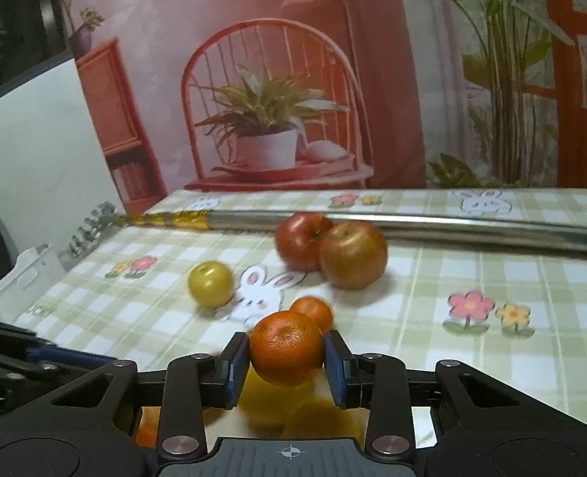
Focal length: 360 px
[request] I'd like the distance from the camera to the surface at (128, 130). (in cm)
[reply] About 86.2 centimetres.
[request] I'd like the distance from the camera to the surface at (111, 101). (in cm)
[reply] About 83.2 centimetres.
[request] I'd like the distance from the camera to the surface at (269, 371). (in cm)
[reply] About 12.3 centimetres.
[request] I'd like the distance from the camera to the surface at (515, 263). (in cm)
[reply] About 30.7 centimetres.
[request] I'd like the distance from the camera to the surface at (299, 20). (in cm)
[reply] About 60.1 centimetres.
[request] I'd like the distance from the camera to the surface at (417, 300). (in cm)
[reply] About 29.9 centimetres.
